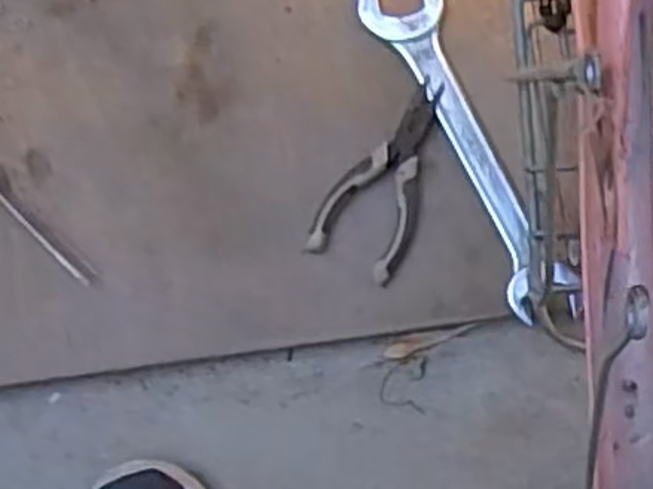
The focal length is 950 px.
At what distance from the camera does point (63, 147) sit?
0.760 metres

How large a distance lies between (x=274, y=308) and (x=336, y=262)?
5.7 cm

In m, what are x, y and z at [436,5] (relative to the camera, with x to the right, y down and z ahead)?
(0.086, -0.179, 0.746)

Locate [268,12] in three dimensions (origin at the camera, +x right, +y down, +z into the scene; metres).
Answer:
(-0.035, -0.169, 0.767)

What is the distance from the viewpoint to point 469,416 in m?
0.718

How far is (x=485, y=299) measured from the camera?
0.710 meters

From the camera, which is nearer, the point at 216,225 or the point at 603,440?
the point at 603,440

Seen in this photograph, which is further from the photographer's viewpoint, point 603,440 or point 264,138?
point 264,138

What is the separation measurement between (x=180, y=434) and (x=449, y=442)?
0.633 ft

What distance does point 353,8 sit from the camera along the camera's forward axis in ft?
2.484

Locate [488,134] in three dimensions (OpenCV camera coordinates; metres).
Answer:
(0.124, -0.084, 0.731)

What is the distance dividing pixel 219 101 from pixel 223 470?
0.879 ft

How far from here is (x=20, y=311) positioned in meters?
0.745

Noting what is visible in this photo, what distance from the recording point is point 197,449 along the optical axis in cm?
72.4

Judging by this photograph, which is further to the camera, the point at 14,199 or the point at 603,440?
the point at 14,199

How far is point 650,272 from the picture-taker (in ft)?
2.055

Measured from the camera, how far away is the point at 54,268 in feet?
2.428

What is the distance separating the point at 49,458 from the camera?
0.736 metres

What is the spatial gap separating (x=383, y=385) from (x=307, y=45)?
0.259 meters

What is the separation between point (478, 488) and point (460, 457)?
0.092ft

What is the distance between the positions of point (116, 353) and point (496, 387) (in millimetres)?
272
